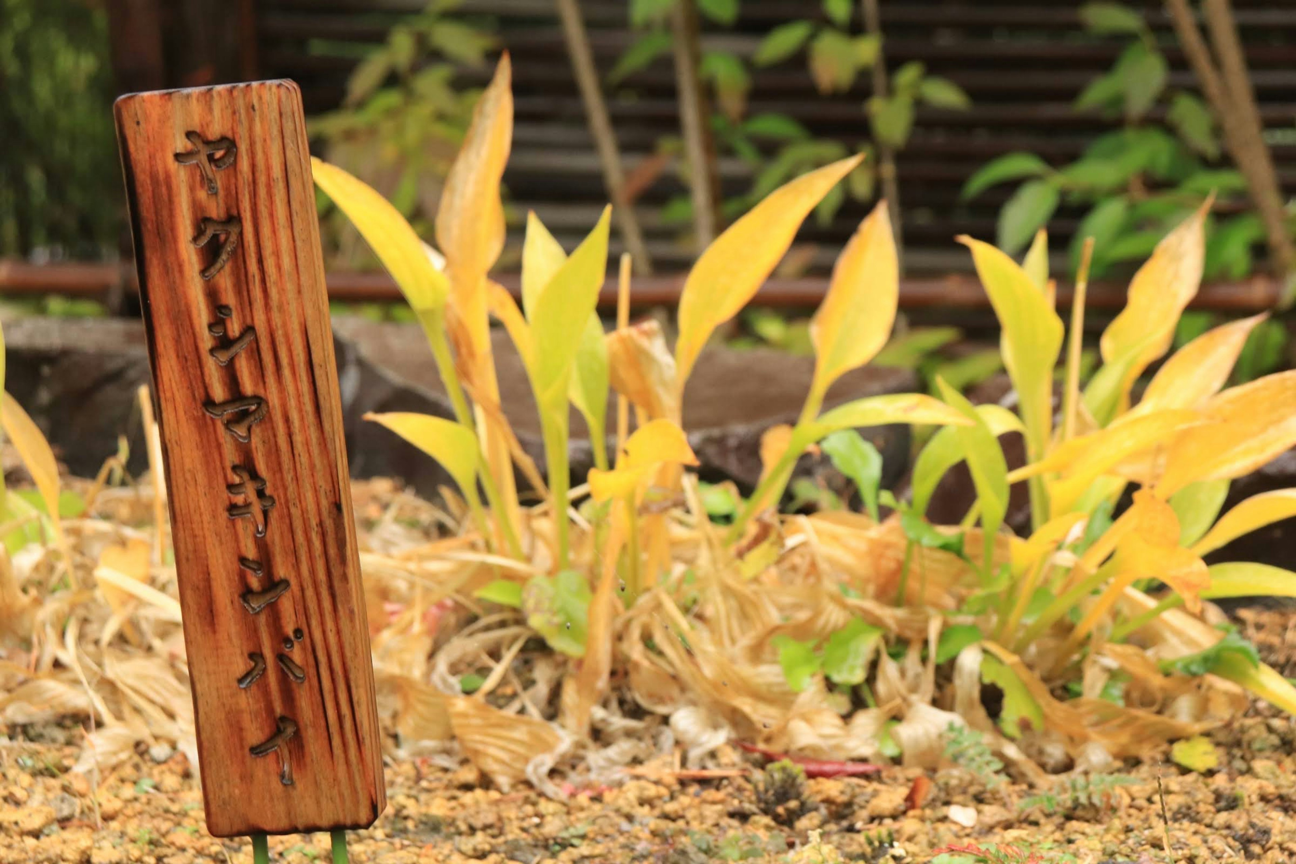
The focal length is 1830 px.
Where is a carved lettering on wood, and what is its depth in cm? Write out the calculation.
Position in the image: (251, 455)
Opposite edges: (210, 87), (298, 828)
Size in the image = √((298 − 210)² + (828 − 87)²) = 746 px
Real size ≈ 30.5 cm
Distance from the camera = focal length × real size / size in the image = 1830 × 30.5 / 746 = 74.8 cm
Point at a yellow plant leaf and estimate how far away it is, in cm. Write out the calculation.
Position in the image: (478, 193)
Opposite edges: (460, 312), (504, 53)
Size in the image = √((504 − 460)² + (312 − 53)²) = 263 px
Real size ≈ 13.8 cm
Distance from the camera = focal length × real size / size in the image = 1830 × 13.8 / 263 = 96.0 cm
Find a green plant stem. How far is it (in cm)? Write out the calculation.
Position in the image: (558, 485)
Opposite edges: (563, 569), (564, 390)
Size in the image = √((564 − 563)² + (569 − 390)²) = 179 px
Real size ≈ 9.5 cm
Distance from the camera = focal length × real size / size in the image = 1830 × 9.5 / 179 = 97.1 cm
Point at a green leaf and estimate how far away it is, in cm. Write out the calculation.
Position in the image: (981, 464)
Opposite edges: (942, 380), (988, 566)
Size in the image = √((988 − 942)² + (566 − 380)²) = 192 px
Real size ≈ 9.9 cm
Distance from the camera = focal length × real size / size in the image = 1830 × 9.9 / 192 = 94.4 cm
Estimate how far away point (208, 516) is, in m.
0.748
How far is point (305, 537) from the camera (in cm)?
75.1
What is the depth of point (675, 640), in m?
0.962
